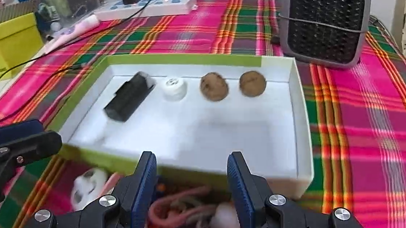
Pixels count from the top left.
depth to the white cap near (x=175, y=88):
24 centimetres
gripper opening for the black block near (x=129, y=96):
3 centimetres
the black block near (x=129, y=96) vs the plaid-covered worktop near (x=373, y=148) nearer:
the plaid-covered worktop
